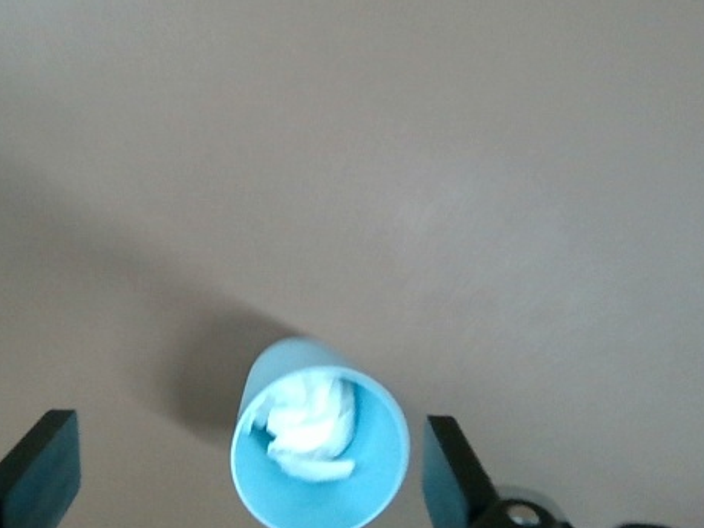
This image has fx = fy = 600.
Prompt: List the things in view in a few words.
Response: blue cup, crumpled white tissue, gripper fingers

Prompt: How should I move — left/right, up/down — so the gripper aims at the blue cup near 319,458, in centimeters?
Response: 2.4 cm right; 6.1 cm down

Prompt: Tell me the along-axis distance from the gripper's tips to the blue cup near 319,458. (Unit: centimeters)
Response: 11.6 cm

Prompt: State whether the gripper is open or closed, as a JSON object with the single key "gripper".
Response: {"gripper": "open"}

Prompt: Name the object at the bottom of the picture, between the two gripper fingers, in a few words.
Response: a light blue cup

